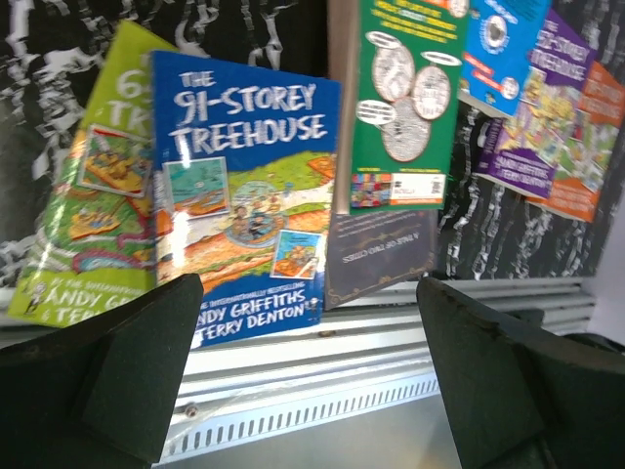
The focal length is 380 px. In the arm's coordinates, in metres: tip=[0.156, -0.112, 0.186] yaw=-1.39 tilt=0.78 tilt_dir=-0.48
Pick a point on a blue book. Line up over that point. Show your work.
Blue book: at (246, 139)
Going straight down, the gripper lands at: (209, 218)
Gap right in the picture ≈ 0.028 m
Gap up in the picture ≈ 0.052 m
Picture right, in the arm's axes = (cos(yaw), sin(yaw)) = (cos(-1.39), sin(-1.39)) = (0.180, -0.984)
Picture up, in the arm's axes = (-sin(yaw), cos(yaw)) = (0.984, 0.180)
Move = gap right × picture right + gap up × picture up = 0.028 × (0.180, -0.984) + 0.052 × (0.984, 0.180) = (0.056, -0.018) m
Target = tip + move = (0.156, -0.112) + (0.056, -0.018) = (0.212, -0.130) m
Length of the move = √(0.056² + (-0.018)²) = 0.059 m
Lined up before moving (within 0.02 m)? 0.059 ≥ 0.02, so no
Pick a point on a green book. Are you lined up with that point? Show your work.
Green book: at (395, 51)
Going straight down, the gripper lands at: (209, 218)
Gap right in the picture ≈ 0.157 m
Gap up in the picture ≈ 0.122 m
Picture right, in the arm's axes = (cos(yaw), sin(yaw)) = (cos(-1.39), sin(-1.39)) = (0.180, -0.984)
Picture up, in the arm's axes = (-sin(yaw), cos(yaw)) = (0.984, 0.180)
Move = gap right × picture right + gap up × picture up = 0.157 × (0.180, -0.984) + 0.122 × (0.984, 0.180) = (0.148, -0.133) m
Target = tip + move = (0.156, -0.112) + (0.148, -0.133) = (0.304, -0.245) m
Length of the move = √(0.148² + (-0.133)²) = 0.199 m
Lined up (within 0.02 m)? 0.199 ≥ 0.02, so no
